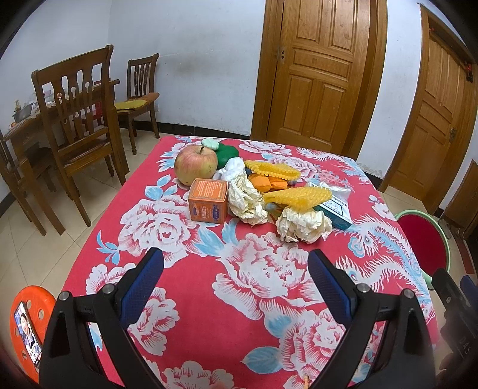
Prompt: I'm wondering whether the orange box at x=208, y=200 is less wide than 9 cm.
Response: Yes

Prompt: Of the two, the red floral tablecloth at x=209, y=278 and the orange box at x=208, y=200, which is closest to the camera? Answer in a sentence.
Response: The red floral tablecloth is nearer the lens.

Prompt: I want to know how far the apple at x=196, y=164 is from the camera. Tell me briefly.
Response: Around 27.6 cm.

